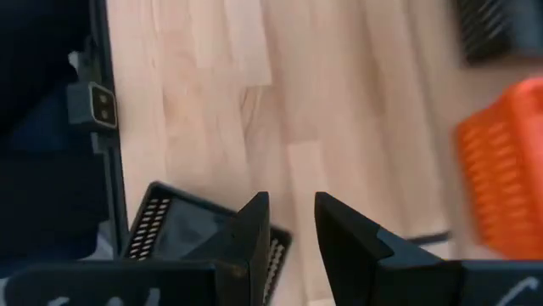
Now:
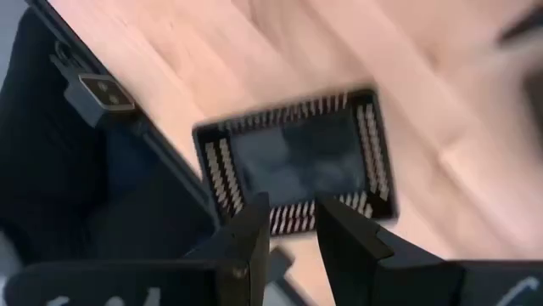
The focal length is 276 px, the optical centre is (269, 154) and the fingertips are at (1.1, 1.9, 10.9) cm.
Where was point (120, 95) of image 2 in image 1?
[111, 113]
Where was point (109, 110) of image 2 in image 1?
[95, 121]
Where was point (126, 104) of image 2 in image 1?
[111, 123]
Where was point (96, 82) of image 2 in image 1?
[100, 92]
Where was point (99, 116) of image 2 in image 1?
[84, 120]
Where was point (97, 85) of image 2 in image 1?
[99, 95]
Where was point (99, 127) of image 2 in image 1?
[75, 126]
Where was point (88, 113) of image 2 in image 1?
[76, 112]
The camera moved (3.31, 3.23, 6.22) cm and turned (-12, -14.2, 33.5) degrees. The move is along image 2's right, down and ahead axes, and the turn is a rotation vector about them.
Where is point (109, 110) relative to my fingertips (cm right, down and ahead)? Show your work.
In image 1: (95, 121)
Lens distortion: small
Without the rotation = (95, 121) rotated by (12, 14.2, -33.5) degrees = (169, 145)
Disparity in x = 169 - 109 = 60 px
Pixels from centre = 169 - 269 = -100 px
Depth = (focal length · move right - pixels from centre · move ahead) / disparity = (276 · 3.31 - (-100) · 6.22) / 60 = (913.56 - (-622)) / 60 = 1535.56 / 60 = 25.6 cm
Right of the camera = (x - centre x) · depth / focal length = (109 - 269) · 25.6 / 276 = -14.8 cm
Down from the camera = (y - centre y) · depth / focal length = (110 - 154) · 25.6 / 276 = -4.1 cm
Offset = (right, down, depth) - fingertips = (-14.8, -4.1, 25.6) - (1.1, 1.9, 10.9) = (-15.9, -6.0, 14.7) cm
Would the fingertips close on that exact spot? no
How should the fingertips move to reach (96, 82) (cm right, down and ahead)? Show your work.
In image 1: (100, 92)
Lens distortion: small
Without the rotation = (100, 92) rotated by (12, 14.2, -33.5) degrees = (156, 121)
Disparity in x = 156 - 96 = 60 px
Pixels from centre = 156 - 269 = -113 px
Depth = (focal length · move right - pixels from centre · move ahead) / disparity = (276 · 3.31 - (-113) · 6.22) / 60 = (913.56 - (-702.86)) / 60 = 1616.42 / 60 = 26.9 cm
Right of the camera ≈ -17.0 cm
Down from the camera ≈ -7.2 cm
Offset = (right, down, depth) - fingertips = (-17.0, -7.2, 26.9) - (1.1, 1.9, 10.9) = (-18.1, -9.1, 16.0) cm
Would the fingertips close on that exact spot? no
